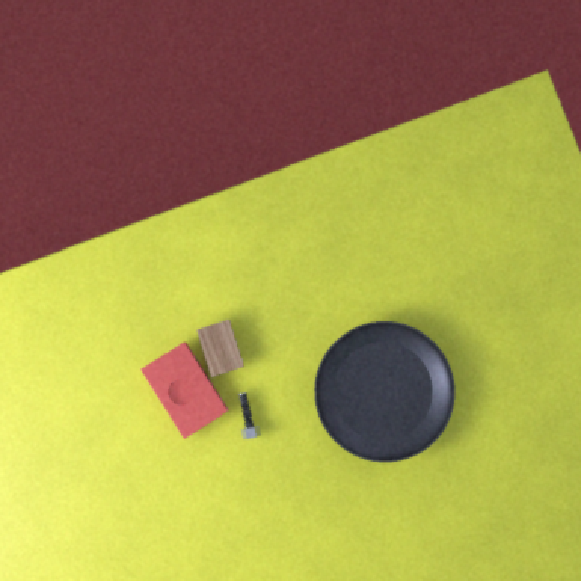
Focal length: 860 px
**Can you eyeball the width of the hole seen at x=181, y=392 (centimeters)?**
2.5

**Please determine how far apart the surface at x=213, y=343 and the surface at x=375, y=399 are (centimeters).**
16.7

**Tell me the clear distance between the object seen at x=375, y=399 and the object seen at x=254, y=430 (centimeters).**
5.9

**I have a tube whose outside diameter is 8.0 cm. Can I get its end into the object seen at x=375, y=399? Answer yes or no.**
Yes.

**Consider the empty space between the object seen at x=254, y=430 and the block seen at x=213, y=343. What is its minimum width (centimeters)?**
2.4

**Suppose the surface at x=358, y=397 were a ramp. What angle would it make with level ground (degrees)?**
0

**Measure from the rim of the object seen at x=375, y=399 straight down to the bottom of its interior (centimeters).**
1.4

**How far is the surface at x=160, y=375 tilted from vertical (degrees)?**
90

